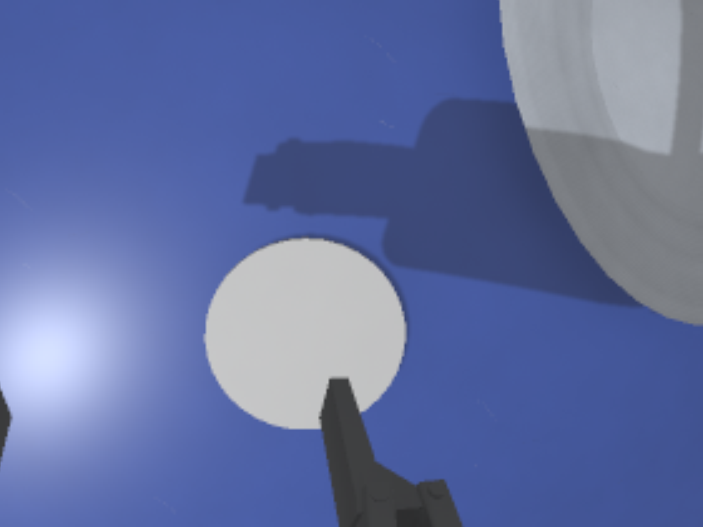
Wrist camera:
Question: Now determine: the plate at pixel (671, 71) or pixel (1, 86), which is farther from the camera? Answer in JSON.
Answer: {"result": "plate at pixel (671, 71)"}

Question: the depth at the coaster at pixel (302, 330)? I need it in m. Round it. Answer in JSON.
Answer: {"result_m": 0.25}

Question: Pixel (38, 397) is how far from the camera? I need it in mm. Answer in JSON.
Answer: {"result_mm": 242}

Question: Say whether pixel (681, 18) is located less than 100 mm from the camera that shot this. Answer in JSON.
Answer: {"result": false}

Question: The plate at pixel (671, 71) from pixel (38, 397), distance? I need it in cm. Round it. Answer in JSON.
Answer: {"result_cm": 38}

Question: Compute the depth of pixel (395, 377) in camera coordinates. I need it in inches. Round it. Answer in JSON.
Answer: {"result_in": 10}

